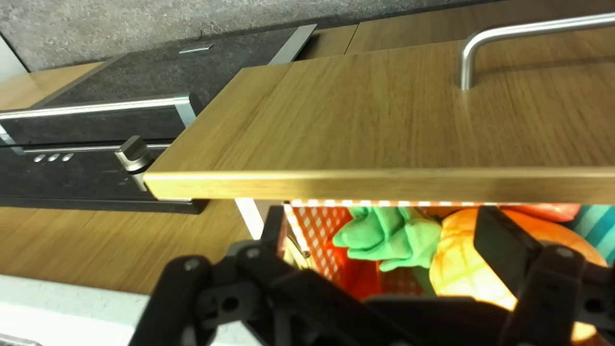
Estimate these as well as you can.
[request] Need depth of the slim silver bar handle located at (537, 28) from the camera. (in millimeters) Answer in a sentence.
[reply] Measured from the camera, the slim silver bar handle located at (537, 28) is 171 mm away.
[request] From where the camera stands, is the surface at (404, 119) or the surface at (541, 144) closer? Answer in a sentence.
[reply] Of the surface at (404, 119) and the surface at (541, 144), the lower depth value goes to the surface at (541, 144).
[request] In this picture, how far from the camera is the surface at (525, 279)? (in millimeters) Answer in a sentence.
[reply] The distance from the camera to the surface at (525, 279) comes out to 95 mm.
